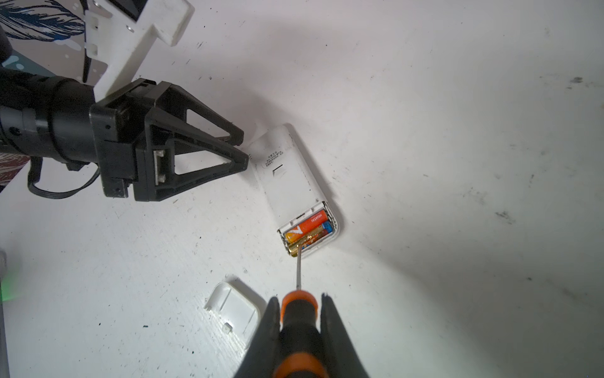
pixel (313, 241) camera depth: 18.4 centimetres
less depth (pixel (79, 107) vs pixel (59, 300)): Pixel (79, 107)
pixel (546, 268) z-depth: 13.9 centimetres
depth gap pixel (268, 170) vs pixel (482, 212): 5.8 centimetres
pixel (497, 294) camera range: 14.3 centimetres
